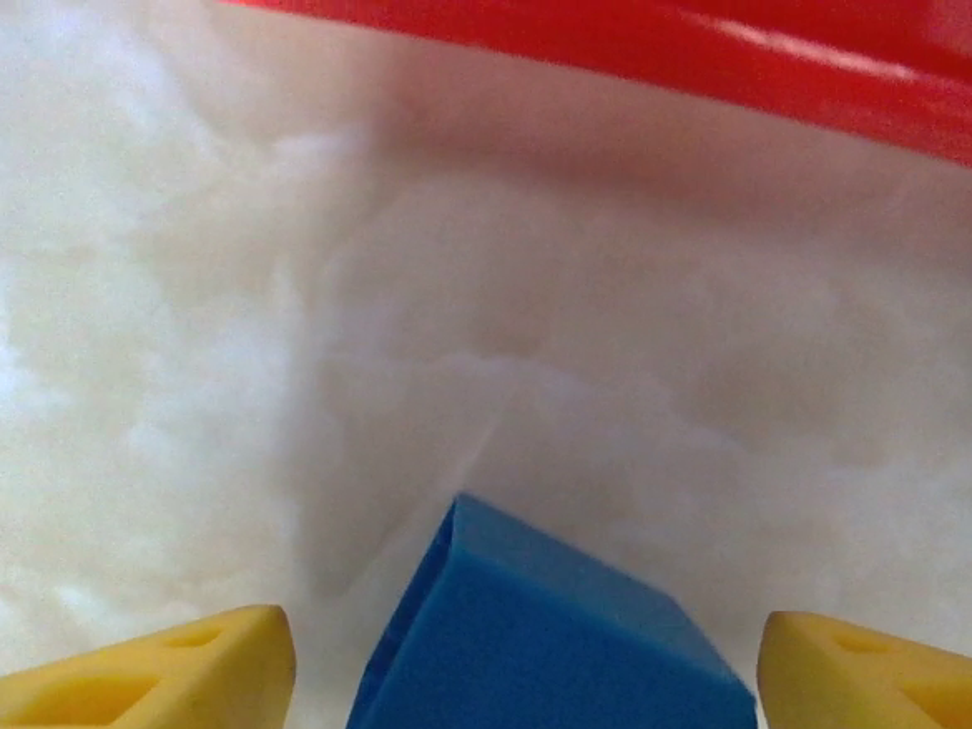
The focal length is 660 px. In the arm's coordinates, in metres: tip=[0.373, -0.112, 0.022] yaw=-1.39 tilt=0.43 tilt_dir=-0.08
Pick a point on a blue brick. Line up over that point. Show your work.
Blue brick: at (549, 663)
Going straight down, the gripper lands at: (526, 642)
Offset right in the image: about -0.002 m
Offset up in the image: about 0.008 m (measured in the arm's xy plane; from this camera angle, the point appears below the landing spot)
Image right, in the arm's axes = (cos(yaw), sin(yaw)) = (cos(-1.39), sin(-1.39)) = (0.180, -0.984)
Image up, in the arm's axes = (-sin(yaw), cos(yaw)) = (0.984, 0.180)
Move = offset right * image right + offset up * image up = -0.002 * (0.180, -0.984) + 0.008 * (0.984, 0.180) = (0.008, 0.003) m
Goal = tip + move = (0.373, -0.112) + (0.008, 0.003) = (0.381, -0.109) m
Distance to move = sqrt(0.008^2 + 0.003^2) = 0.009 m
Already lined up (within 0.02 m)? 0.009 < 0.02, so yes
